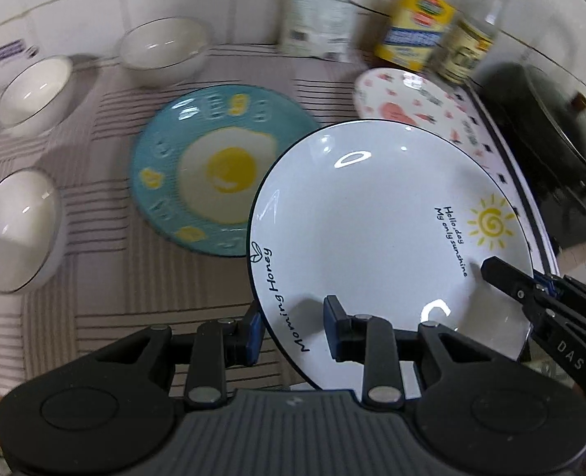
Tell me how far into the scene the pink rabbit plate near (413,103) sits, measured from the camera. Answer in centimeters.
The depth is 38.7 cm.
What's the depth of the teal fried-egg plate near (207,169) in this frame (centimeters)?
That's 28.7 cm.
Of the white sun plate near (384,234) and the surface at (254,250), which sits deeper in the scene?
The white sun plate near (384,234) is the farther one.
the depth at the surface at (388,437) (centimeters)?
4.7 cm.
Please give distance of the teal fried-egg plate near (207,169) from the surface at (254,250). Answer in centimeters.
About 16.1 cm.
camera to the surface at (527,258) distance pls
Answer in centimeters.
About 17.6 cm.
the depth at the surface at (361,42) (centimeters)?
Estimated at 41.8 cm.
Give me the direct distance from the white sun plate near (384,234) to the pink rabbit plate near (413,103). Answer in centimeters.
They're about 29.6 cm apart.
